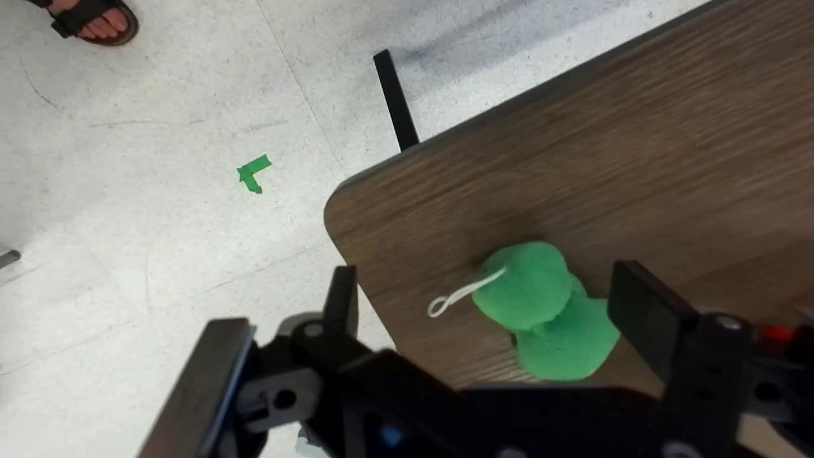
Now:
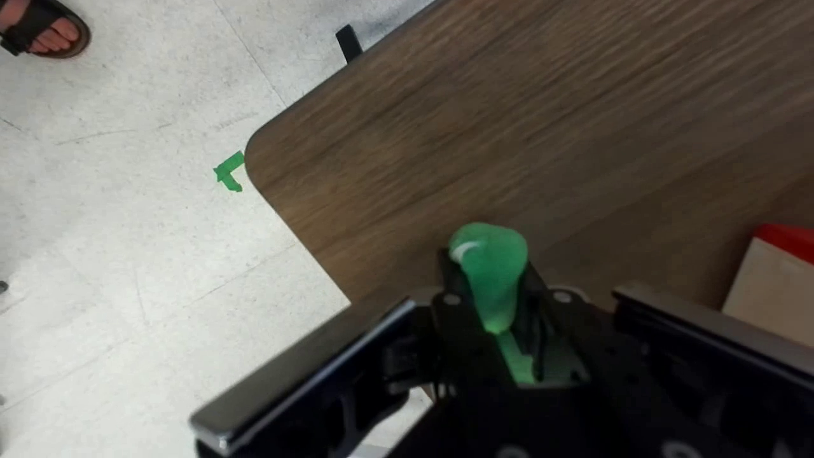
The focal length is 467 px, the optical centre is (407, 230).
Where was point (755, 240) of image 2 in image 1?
hidden
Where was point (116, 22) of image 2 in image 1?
[165, 19]
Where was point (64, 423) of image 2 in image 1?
[53, 397]
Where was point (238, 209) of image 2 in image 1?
[255, 210]
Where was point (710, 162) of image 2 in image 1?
[730, 265]
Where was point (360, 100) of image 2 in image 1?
[434, 175]
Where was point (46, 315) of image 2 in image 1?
[53, 289]
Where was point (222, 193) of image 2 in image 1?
[242, 193]
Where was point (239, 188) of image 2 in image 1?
[259, 190]
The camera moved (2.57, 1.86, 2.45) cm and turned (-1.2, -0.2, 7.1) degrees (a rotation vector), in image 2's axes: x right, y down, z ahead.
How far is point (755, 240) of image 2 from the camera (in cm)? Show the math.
Same point in image 1: hidden, so can't triangulate
Depth ≈ 17.0 cm
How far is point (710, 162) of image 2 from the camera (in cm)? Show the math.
Same point in image 1: (730, 265)
Lens distortion: small
Without the rotation = (730, 265) rotated by (1.2, 0.2, -7.1) degrees = (734, 215)
Disparity in y = 215 - 162 = 53 px
Pixels from centre = 215 - 230 = -15 px
Depth = (focal length * move down - pixels from centre * move ahead) / disparity = (467 * 1.86 - (-15) * 2.45) / 53 = (868.62 - (-36.75)) / 53 = 905.37 / 53 = 17.1 cm
